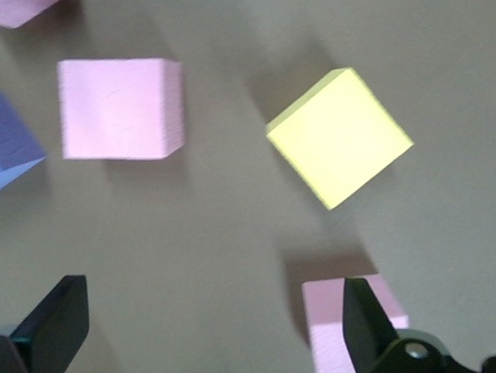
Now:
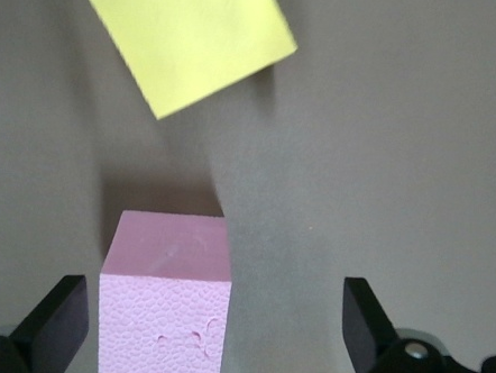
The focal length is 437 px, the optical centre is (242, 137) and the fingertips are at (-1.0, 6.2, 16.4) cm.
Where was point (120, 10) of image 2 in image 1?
[296, 146]
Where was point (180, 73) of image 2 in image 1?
[339, 176]
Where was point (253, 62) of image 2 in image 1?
[387, 159]
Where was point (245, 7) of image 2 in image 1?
[373, 126]
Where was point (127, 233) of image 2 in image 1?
[314, 297]
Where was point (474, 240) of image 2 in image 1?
out of view
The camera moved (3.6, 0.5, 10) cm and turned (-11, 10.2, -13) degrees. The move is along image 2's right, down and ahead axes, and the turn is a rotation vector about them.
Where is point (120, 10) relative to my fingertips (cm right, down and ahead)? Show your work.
Same point in image 1: (296, 146)
Lens distortion: small
With the camera's turn undone = (296, 146) rotated by (11, -10.2, 13) degrees = (225, 65)
Disparity in x = 225 − 120 = 105 px
Pixels from centre = 225 − 242 = -17 px
Depth = (focal length × move right − pixels from centre × move ahead) / disparity = (437 × 3.6 − (-17) × 10) / 105 = (1573.2 − (-170)) / 105 = 1743.2 / 105 = 16.6 cm
Right of the camera = (x − centre x) × depth / focal length = (120 − 242) × 16.6 / 437 = -4.6 cm
Down from the camera = (y − centre y) × depth / focal length = (10 − 137) × 16.6 / 437 = -4.8 cm
From the fingertips = (right, down, depth) − fingertips = (-4.6, -4.8, 16.6) − (-1.0, 6.2, 16.4) = (-3.6, -11.0, 0.2) cm
Is that point where the fingertips would close? no
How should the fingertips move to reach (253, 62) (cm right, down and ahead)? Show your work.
Same point in image 1: (387, 159)
Lens distortion: small
With the camera's turn undone = (387, 159) rotated by (11, -10.2, 13) degrees = (306, 98)
Disparity in x = 306 − 253 = 53 px
Pixels from centre = 306 − 242 = 64 px
Depth = (focal length × move right − pixels from centre × move ahead) / disparity = (437 × 3.6 − 64 × 10) / 53 = (1573.2 − 640) / 53 = 933.2 / 53 = 17.6 cm
Right of the camera = (x − centre x) × depth / focal length = (253 − 242) × 17.6 / 437 = 0.4 cm
Down from the camera = (y − centre y) × depth / focal length = (62 − 137) × 17.6 / 437 = -3.0 cm
From the fingertips = (right, down, depth) − fingertips = (0.4, -3.0, 17.6) − (-1.0, 6.2, 16.4) = (1.4, -9.2, 1.2) cm
Is that point where the fingertips would close? no
